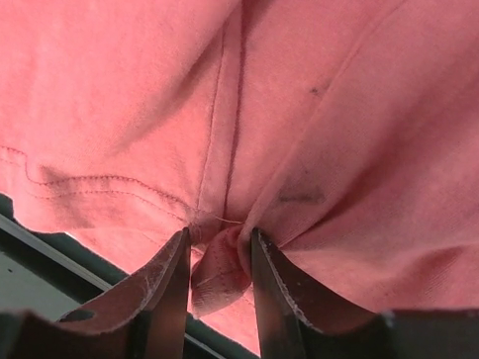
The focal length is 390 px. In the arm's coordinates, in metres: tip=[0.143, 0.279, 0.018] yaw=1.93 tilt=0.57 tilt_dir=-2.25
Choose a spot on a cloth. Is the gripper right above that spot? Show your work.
Cloth: at (339, 101)
Going straight down, the gripper lands at: (219, 240)
Offset right in the image: about 0.040 m
Offset up in the image: about 0.055 m
Image right, in the arm's axes = (cos(yaw), sin(yaw)) = (cos(1.93), sin(1.93)) = (-0.352, 0.936)
Image up, in the arm's axes = (-sin(yaw), cos(yaw)) = (-0.936, -0.352)
Move = offset right * image right + offset up * image up = 0.040 * (-0.352, 0.936) + 0.055 * (-0.936, -0.352) = (-0.066, 0.018) m
Target = tip + move = (0.143, 0.279) + (-0.066, 0.018) = (0.077, 0.297) m
Length of the move = sqrt((-0.066)^2 + 0.018^2) = 0.068 m
Lined up (within 0.02 m)? 0.068 >= 0.02, so no
